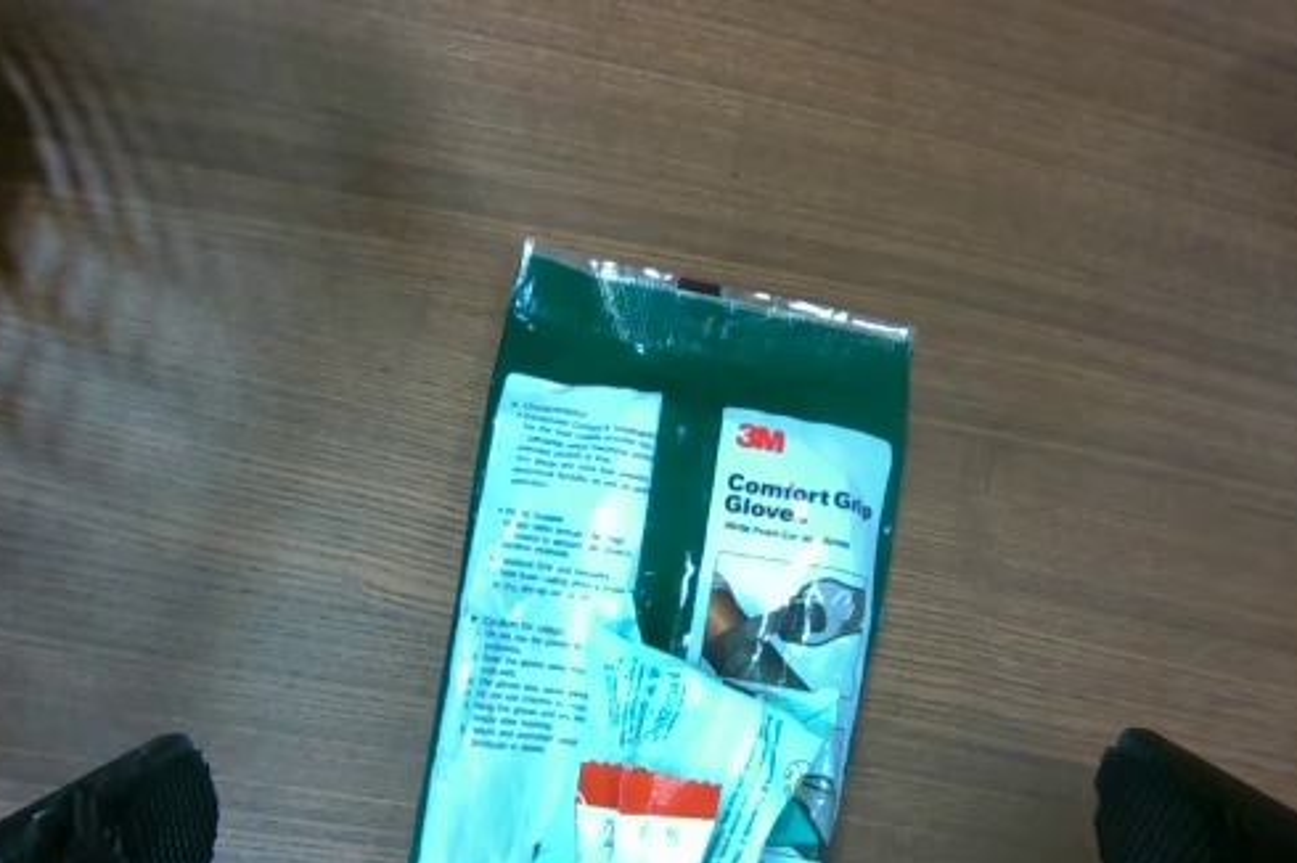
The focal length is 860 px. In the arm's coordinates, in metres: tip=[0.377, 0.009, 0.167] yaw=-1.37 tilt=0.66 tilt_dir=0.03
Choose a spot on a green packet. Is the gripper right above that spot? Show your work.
Green packet: at (686, 493)
Going straight down, the gripper lands at: (596, 698)
Gap right in the picture ≈ 0.027 m
Gap up in the picture ≈ 0.063 m
Picture right, in the arm's axes = (cos(yaw), sin(yaw)) = (cos(-1.37), sin(-1.37)) = (0.199, -0.980)
Picture up, in the arm's axes = (-sin(yaw), cos(yaw)) = (0.980, 0.199)
Move = gap right × picture right + gap up × picture up = 0.027 × (0.199, -0.980) + 0.063 × (0.980, 0.199) = (0.067, -0.014) m
New position = tip + move = (0.377, 0.009) + (0.067, -0.014) = (0.444, -0.005) m
Distance to move = √(0.067² + (-0.014)²) = 0.068 m
Lined up (within 0.02 m)? 0.068 ≥ 0.02, so no
